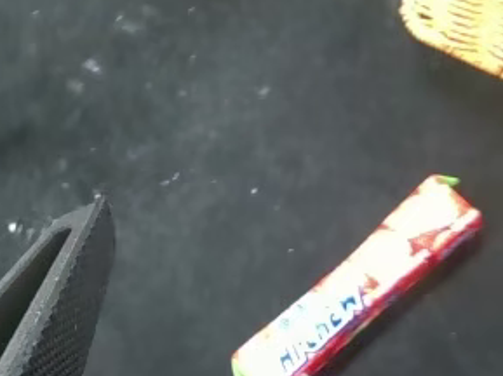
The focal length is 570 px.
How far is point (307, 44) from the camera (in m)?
0.318
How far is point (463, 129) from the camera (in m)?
0.277
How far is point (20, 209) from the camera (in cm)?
34.3
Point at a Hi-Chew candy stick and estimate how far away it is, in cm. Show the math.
Location: (432, 221)
Edge pixels: (331, 272), (372, 318)
Apparent size = √((372 - 331)² + (318 - 272)²) = 62 px
Real size ≈ 2.7 cm
Distance from the camera = focal length · real size / apparent size = 570 · 2.7 / 62 = 24.8 cm
